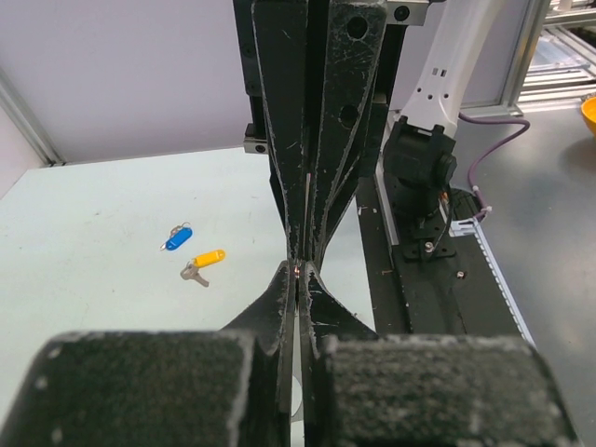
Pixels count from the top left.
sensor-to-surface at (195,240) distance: 580 mm
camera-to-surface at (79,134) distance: 822 mm
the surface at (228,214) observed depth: 613 mm
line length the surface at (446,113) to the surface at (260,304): 412 mm
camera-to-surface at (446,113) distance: 432 mm
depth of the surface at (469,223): 531 mm
